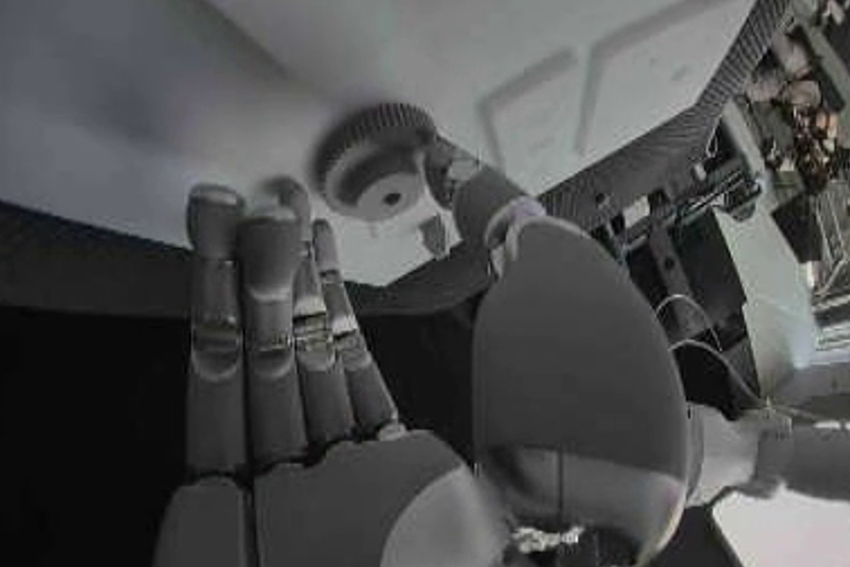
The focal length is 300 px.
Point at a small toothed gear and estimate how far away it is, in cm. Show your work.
Position in the image: (369, 169)
Opposite edges: (359, 220), (385, 103)
Size in pixels = √((385 − 359)² + (220 − 103)²) = 120 px
Actual size ≈ 5.1 cm
Distance from the camera = focal length × actual size / size in pixels = 300 × 5.1 / 120 = 12.8 cm
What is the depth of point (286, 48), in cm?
7.1
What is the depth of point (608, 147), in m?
0.233
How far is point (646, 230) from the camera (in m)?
0.871
